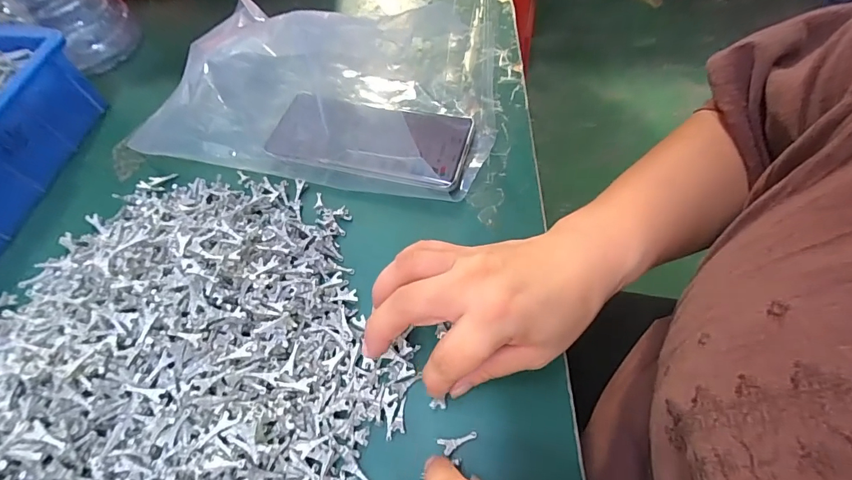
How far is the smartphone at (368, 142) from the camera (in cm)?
34.4
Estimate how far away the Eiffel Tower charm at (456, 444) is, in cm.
23.4
